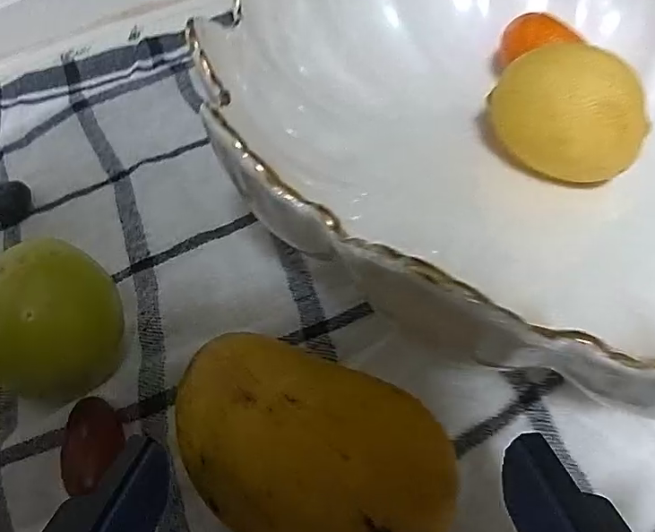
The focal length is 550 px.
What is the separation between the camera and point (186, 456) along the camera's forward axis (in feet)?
0.397

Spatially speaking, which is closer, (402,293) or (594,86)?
(402,293)

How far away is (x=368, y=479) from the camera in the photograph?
0.105m

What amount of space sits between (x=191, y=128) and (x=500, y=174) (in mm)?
144

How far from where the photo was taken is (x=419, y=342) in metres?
0.168

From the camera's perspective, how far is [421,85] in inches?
10.18

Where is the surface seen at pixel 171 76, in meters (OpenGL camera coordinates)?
(-0.087, 0.107, -0.289)

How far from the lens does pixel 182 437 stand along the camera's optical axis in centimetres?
12.4

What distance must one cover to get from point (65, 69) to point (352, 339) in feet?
0.856

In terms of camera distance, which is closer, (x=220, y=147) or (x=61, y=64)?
(x=220, y=147)

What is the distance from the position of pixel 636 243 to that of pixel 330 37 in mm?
162

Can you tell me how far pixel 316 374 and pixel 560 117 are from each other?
13.0 cm

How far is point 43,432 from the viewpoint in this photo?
0.478 feet

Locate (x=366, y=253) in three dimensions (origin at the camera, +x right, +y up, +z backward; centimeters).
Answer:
(0.7, 0.2, -9.9)

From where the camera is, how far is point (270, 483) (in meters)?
0.108

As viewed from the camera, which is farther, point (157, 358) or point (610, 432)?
point (157, 358)

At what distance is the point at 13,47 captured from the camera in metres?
0.340
